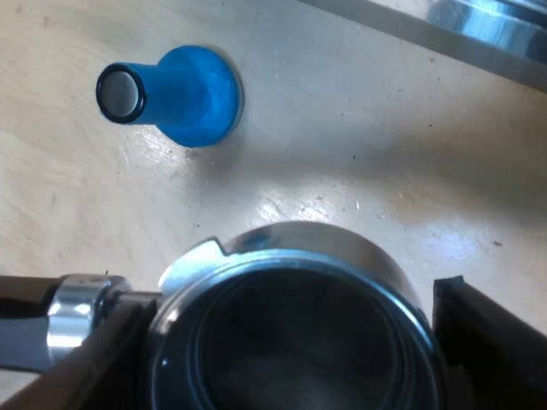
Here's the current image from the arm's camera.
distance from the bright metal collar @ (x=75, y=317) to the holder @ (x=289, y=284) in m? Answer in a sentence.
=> Measured point to point, the bright metal collar @ (x=75, y=317) and the holder @ (x=289, y=284) are 0.057 meters apart.
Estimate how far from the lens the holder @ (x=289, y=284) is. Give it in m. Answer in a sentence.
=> Relative to the camera, the holder @ (x=289, y=284) sits at a depth of 0.123 meters.
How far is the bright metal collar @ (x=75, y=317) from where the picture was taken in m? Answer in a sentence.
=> The bright metal collar @ (x=75, y=317) has a depth from the camera of 0.138 meters.
